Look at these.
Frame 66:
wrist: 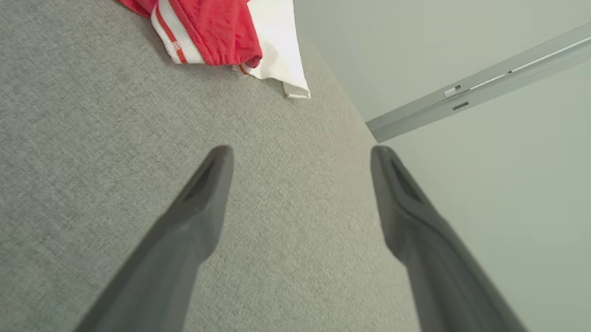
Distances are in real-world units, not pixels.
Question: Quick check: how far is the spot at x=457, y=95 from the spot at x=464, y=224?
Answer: approximately 0.399 metres

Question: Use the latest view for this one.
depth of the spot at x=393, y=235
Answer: approximately 0.085 metres

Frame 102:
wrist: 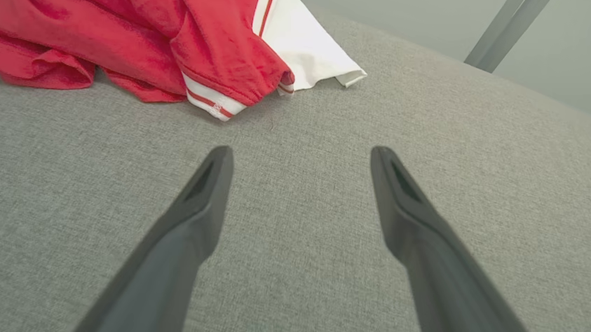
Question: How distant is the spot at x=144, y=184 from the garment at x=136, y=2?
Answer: approximately 0.121 metres

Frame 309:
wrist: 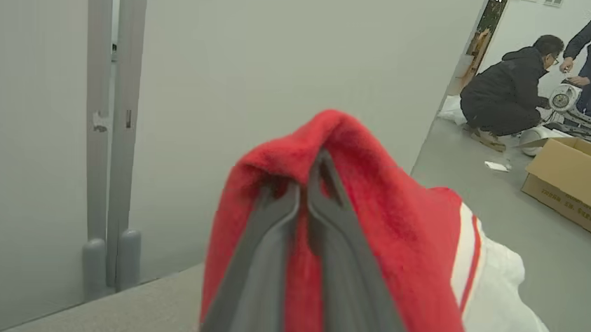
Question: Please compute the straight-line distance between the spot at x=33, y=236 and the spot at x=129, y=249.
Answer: approximately 0.179 metres

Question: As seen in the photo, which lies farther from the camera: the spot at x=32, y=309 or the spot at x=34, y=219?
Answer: the spot at x=32, y=309

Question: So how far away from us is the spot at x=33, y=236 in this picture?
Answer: approximately 0.575 metres

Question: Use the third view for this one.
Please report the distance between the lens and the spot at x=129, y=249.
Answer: approximately 0.711 metres

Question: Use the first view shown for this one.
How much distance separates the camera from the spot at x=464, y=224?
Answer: approximately 0.979 metres

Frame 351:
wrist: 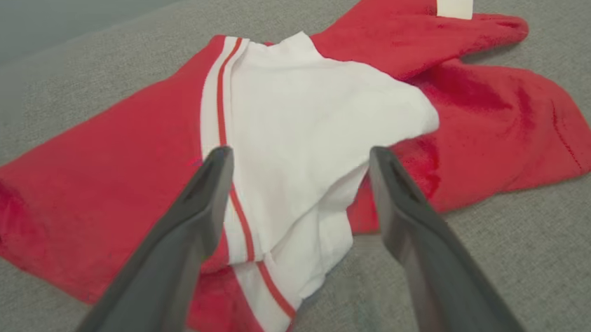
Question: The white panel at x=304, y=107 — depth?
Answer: approximately 0.184 metres

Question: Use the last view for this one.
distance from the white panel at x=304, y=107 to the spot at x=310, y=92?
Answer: approximately 0.011 metres

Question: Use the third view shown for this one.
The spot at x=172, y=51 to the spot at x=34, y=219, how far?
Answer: approximately 0.364 metres

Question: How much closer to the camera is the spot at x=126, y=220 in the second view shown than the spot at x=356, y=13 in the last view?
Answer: 0.068 metres

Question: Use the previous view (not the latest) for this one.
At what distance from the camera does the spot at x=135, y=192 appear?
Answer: approximately 0.660 metres

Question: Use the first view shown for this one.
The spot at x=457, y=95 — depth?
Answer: approximately 0.775 metres

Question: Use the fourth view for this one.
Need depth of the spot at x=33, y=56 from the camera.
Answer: approximately 0.283 metres

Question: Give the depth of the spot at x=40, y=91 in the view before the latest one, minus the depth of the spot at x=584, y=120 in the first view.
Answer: -0.262 metres

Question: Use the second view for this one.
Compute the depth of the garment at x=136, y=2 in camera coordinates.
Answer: approximately 0.213 metres

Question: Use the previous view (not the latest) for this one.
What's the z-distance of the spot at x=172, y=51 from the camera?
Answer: approximately 0.565 metres

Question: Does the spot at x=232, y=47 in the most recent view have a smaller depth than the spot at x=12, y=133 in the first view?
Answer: nope

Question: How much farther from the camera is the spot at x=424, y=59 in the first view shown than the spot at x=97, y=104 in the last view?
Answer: 0.497 metres

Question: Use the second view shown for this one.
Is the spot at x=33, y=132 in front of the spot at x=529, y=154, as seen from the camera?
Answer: yep

